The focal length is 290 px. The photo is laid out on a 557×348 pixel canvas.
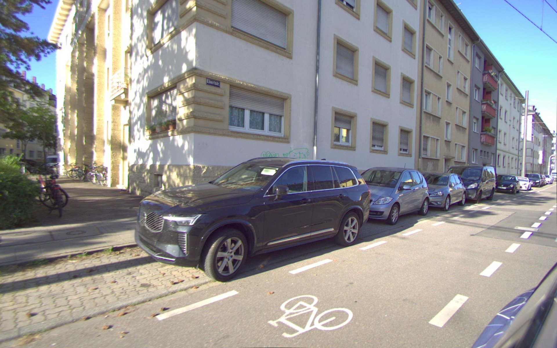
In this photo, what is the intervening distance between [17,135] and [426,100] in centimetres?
6151

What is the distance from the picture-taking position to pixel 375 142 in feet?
52.2

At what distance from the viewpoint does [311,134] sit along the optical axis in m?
12.0

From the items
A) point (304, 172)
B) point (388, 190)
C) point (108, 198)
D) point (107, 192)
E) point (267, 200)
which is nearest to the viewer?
point (267, 200)

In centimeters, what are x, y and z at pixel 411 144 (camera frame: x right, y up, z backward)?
(898, 166, -1890)

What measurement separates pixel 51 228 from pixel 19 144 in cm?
7029

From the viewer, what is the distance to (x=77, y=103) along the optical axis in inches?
914

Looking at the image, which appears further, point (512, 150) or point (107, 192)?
point (512, 150)

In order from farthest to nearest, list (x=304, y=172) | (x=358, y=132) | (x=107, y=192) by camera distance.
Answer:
(x=358, y=132) → (x=107, y=192) → (x=304, y=172)

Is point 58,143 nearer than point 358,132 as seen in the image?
No

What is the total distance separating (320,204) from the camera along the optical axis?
5258mm

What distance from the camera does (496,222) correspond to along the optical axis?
8631 mm

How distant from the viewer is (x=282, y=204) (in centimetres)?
458

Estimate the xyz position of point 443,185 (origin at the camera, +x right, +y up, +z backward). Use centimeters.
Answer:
(668, -56, -1139)

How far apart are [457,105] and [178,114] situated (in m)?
25.1

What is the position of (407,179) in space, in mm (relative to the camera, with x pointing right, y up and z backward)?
(4119, -269, -8959)

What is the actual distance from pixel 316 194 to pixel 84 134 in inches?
840

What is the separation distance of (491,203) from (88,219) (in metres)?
16.4

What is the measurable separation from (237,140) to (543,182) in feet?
139

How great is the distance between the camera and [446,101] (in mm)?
23156

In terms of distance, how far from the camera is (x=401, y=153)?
17.8 meters

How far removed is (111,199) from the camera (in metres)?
10.0

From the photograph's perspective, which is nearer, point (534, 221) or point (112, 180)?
point (534, 221)
